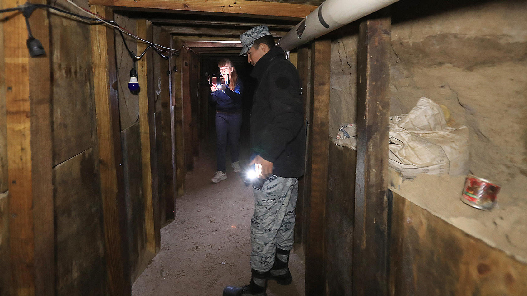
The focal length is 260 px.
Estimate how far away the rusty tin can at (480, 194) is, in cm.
93.7
